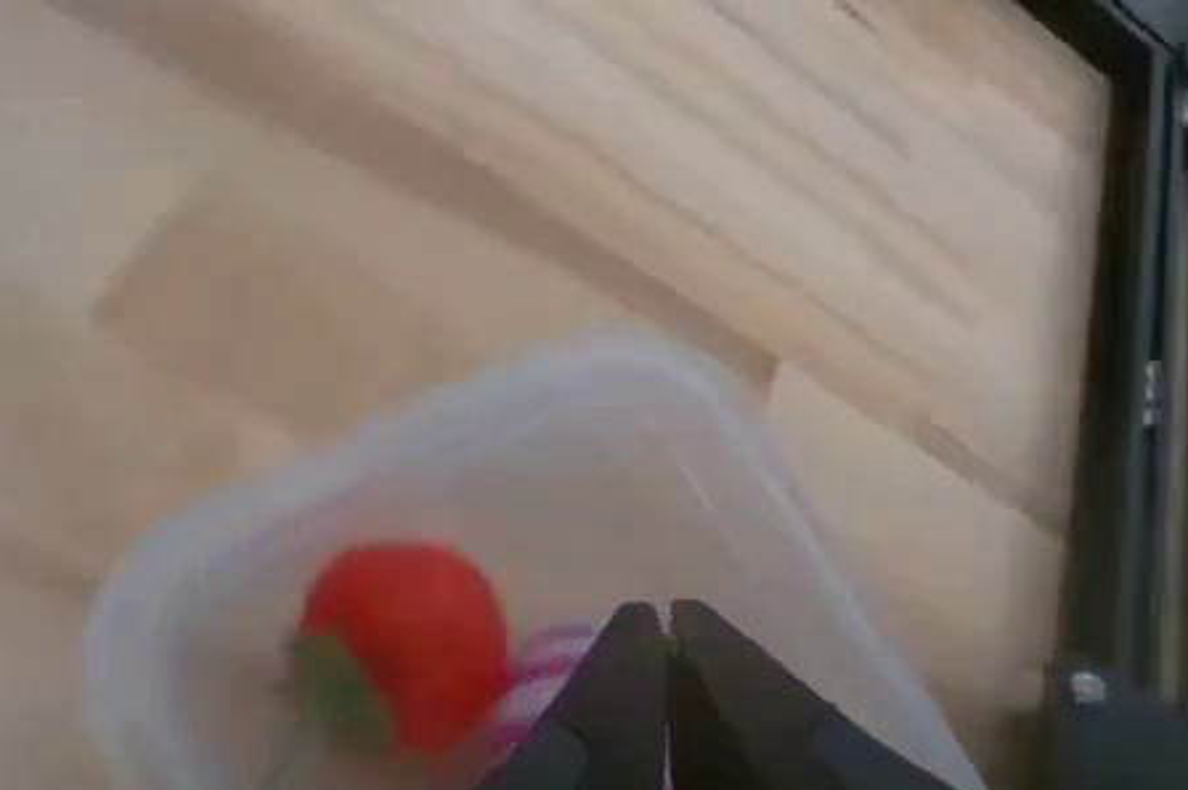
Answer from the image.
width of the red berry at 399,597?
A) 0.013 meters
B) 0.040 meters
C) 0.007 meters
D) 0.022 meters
B
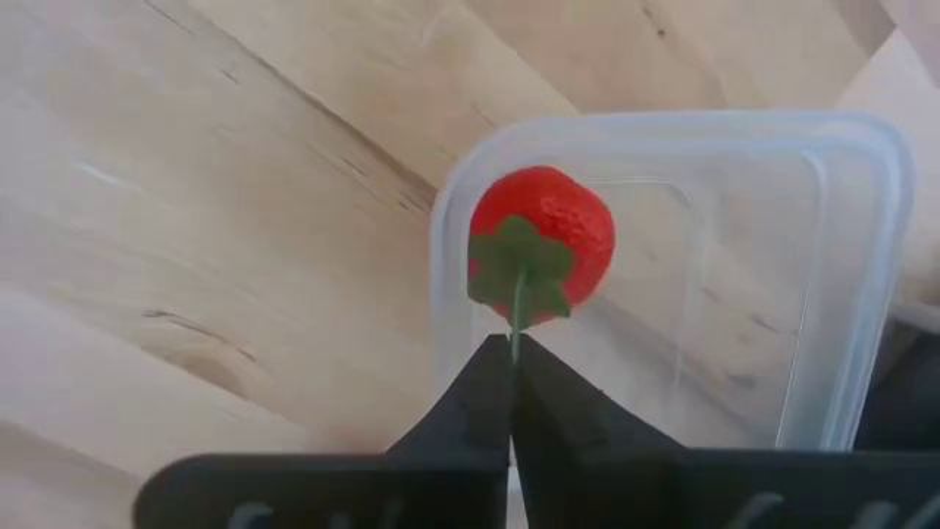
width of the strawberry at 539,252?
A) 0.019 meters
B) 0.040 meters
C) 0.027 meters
B
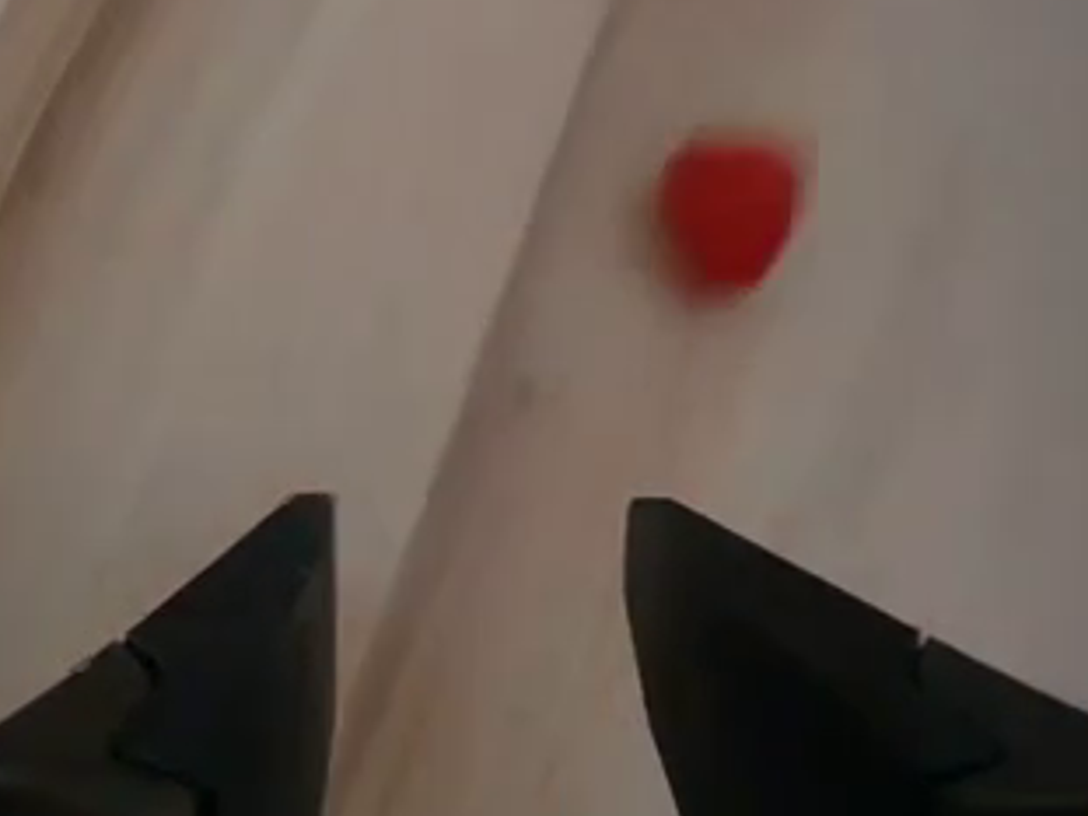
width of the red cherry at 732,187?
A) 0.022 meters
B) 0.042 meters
A
